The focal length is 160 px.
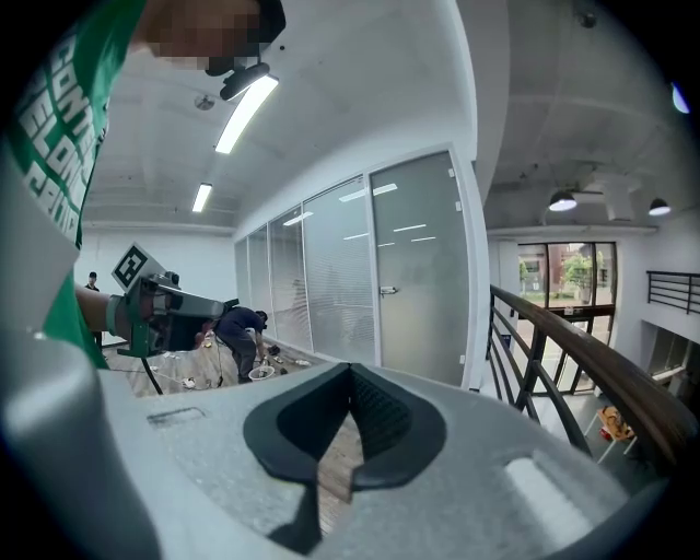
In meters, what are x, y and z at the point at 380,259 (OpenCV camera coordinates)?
(0.296, -0.209, 1.725)

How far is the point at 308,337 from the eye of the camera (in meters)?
2.44

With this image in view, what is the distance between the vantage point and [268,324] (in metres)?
3.18

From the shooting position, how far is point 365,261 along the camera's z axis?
5.885ft

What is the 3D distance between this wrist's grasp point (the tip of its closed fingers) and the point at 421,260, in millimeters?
1543

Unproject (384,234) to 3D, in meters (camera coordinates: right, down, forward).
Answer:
(0.337, -0.470, 1.674)

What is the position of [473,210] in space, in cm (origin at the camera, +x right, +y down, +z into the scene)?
(100.8, -57.6, 114.0)

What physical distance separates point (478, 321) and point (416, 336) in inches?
23.89

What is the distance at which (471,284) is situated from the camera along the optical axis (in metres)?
1.21

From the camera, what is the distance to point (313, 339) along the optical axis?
239.1cm

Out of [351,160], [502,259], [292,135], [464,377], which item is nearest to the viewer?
[464,377]

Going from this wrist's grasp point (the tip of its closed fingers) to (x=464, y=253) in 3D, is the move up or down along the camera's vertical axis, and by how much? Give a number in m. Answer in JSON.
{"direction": "up", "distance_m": 0.280}

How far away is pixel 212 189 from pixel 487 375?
20.194 ft

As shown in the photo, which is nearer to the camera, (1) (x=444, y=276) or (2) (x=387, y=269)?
(1) (x=444, y=276)

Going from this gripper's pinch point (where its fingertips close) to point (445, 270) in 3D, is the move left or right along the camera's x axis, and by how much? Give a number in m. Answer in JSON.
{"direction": "right", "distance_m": 0.842}

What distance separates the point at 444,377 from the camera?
1383mm

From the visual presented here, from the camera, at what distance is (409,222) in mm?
1516

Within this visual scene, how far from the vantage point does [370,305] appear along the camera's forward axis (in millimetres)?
1794

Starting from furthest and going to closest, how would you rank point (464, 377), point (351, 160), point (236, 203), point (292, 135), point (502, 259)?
point (236, 203) → point (502, 259) → point (292, 135) → point (351, 160) → point (464, 377)

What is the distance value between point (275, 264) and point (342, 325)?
1.76 metres

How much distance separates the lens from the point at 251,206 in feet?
11.36

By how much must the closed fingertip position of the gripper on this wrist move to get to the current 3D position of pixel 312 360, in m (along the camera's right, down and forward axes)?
(-0.577, 1.132, 2.131)

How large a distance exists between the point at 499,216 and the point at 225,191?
6901mm

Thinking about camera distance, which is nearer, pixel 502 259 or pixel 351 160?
pixel 351 160

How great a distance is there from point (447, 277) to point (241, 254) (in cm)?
461.7

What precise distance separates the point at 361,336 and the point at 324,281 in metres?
0.85

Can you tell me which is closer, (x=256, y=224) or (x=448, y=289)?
(x=448, y=289)
